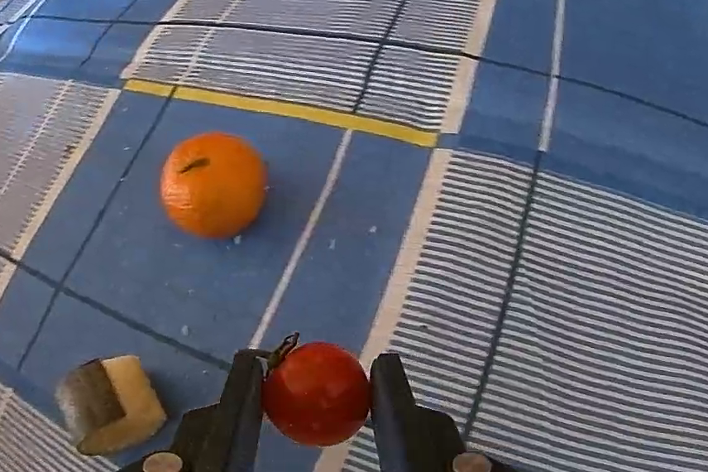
Given the location of the blue checked cloth at (654, 209), what camera-frame translation (left/right, up/down, forward/back) would bring the small red fruit at (318, 392) to it?
127 mm right, then 43 mm up, then 55 mm forward
With the gripper fingers opening to 10 mm, is the small red fruit at (318, 392) narrow enough to fit between them?
nope
